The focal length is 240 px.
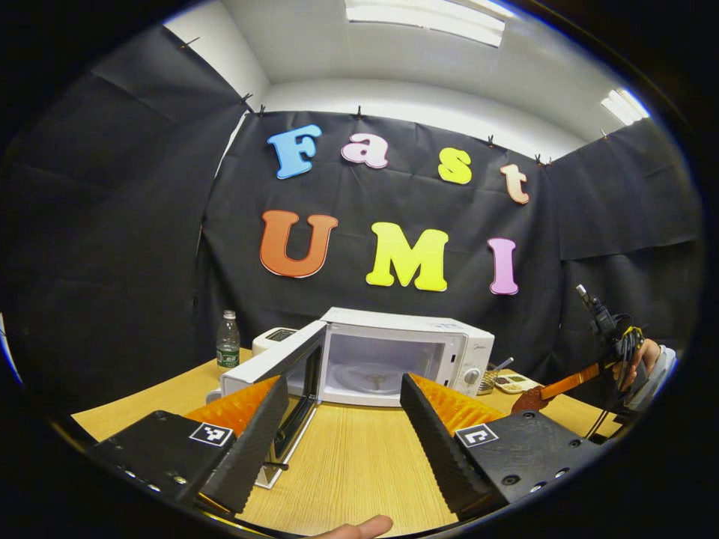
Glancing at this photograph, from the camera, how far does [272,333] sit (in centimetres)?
57.8

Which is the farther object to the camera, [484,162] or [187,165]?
[484,162]

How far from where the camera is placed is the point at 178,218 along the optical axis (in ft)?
2.315

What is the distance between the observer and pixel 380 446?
0.319 meters

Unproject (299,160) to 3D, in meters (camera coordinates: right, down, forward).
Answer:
(-0.273, -0.580, 0.989)

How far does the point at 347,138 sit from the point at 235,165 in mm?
568

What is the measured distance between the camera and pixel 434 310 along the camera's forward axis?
0.939 meters

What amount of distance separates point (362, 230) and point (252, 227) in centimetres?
46.4

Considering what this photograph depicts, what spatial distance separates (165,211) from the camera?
644 mm

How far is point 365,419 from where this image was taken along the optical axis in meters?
0.413

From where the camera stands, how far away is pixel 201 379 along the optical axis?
17.65 inches

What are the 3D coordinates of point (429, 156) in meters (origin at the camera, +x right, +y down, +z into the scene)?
(0.361, -0.653, 1.062)

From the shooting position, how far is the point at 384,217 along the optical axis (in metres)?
1.005

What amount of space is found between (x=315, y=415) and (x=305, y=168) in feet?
3.476

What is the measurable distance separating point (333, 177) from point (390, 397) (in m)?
0.982

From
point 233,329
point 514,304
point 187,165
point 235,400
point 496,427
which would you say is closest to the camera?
point 496,427

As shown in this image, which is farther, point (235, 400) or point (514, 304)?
point (514, 304)
